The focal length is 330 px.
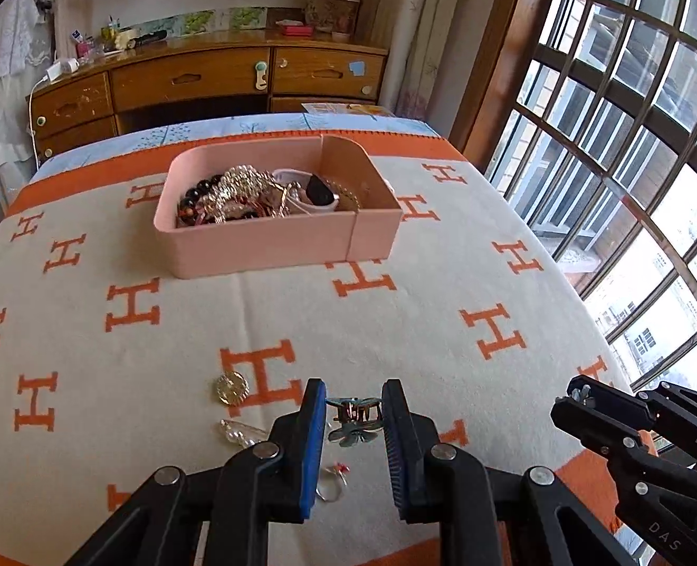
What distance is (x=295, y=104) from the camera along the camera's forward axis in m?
0.877

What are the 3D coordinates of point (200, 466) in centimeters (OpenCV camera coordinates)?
(-8.0, 9.6, 14.0)

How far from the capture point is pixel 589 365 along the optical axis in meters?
0.222

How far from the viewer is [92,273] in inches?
8.17

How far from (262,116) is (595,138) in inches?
25.92

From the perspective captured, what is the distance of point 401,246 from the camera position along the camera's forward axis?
0.275 metres

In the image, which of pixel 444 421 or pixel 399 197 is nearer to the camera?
pixel 444 421

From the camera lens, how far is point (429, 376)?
197mm

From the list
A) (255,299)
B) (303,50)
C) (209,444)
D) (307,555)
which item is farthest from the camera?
(303,50)

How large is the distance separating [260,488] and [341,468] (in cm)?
10.3

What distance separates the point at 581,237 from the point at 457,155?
1546mm

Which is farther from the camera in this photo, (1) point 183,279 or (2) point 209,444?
(1) point 183,279

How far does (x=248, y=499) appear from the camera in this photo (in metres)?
0.057

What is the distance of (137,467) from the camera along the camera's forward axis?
13.0 cm

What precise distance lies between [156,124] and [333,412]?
1.127m

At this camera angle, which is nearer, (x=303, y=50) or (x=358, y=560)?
(x=358, y=560)

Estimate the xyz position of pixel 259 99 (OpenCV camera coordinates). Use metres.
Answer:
(-0.266, -0.564, 0.851)

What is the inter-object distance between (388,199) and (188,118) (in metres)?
0.948

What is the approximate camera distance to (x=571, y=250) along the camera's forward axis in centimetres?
152.1

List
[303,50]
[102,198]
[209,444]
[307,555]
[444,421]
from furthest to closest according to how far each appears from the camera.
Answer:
[303,50]
[102,198]
[444,421]
[209,444]
[307,555]

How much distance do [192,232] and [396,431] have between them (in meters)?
0.173

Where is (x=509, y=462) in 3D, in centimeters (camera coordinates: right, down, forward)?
(10.3, 11.1, 16.3)

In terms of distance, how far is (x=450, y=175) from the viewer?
1.262 ft
